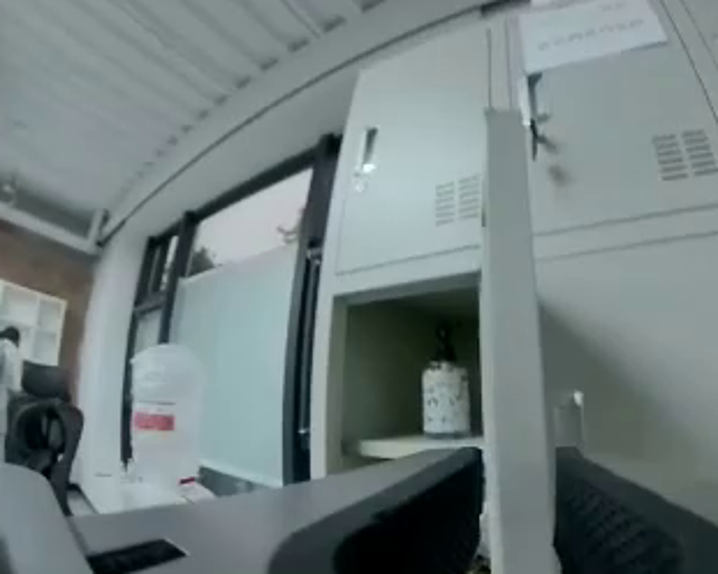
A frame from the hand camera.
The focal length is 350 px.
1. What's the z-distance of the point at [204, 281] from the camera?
About 275.6 cm.
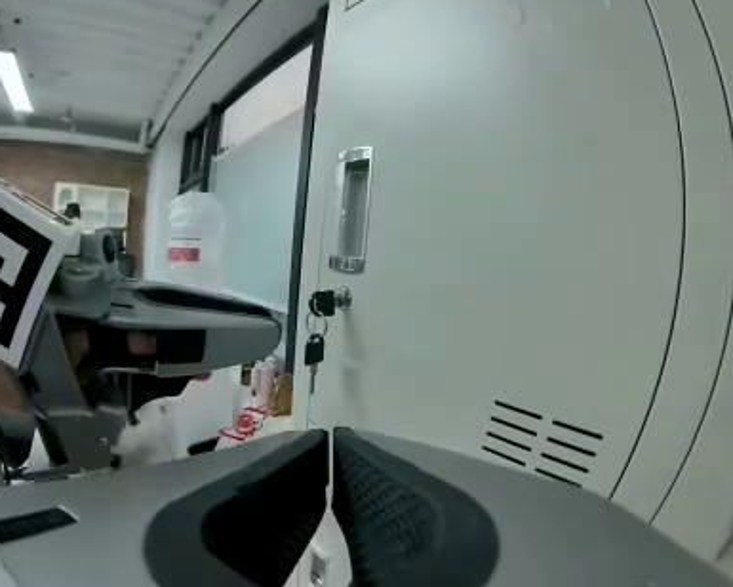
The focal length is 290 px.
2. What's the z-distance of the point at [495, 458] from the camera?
About 17.0 cm.
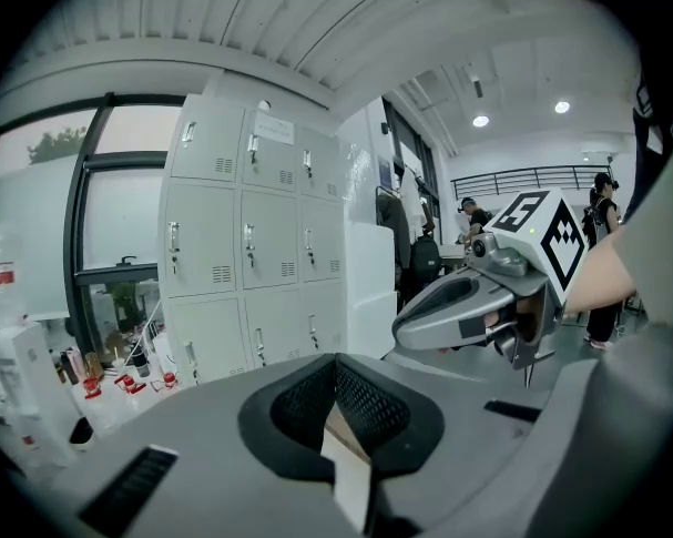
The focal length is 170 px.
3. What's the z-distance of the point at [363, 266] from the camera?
About 106.9 cm.
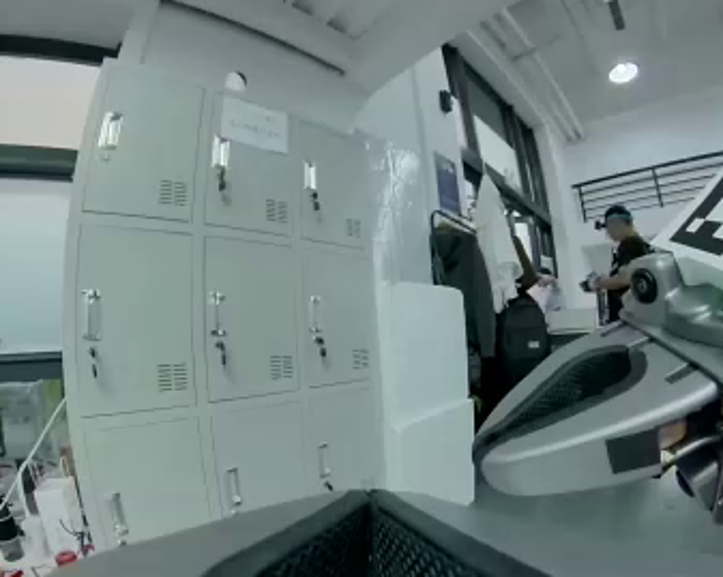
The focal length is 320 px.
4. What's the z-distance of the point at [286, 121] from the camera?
About 102.3 cm.
